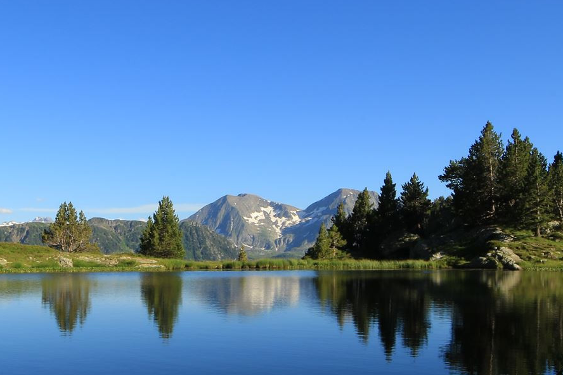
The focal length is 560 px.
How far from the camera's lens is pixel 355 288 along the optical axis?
244 ft

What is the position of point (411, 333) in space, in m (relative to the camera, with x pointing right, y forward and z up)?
(7.90, 36.95, -9.35)

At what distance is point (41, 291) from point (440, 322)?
45.1m

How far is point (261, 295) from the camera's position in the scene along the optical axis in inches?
2549

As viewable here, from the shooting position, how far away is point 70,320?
129 ft

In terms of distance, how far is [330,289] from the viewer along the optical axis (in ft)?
243

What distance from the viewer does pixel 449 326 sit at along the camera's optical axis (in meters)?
40.3

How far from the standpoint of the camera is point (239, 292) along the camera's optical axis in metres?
67.4

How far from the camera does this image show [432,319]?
43862 mm

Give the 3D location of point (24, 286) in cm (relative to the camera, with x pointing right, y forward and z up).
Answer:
(-3404, 6886, -1319)

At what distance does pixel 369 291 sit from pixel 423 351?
129 feet

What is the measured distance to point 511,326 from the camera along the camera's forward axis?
40.7 metres

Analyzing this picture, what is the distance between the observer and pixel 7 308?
148ft

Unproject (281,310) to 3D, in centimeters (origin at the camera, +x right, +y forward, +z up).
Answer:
(-25, 5012, -1105)
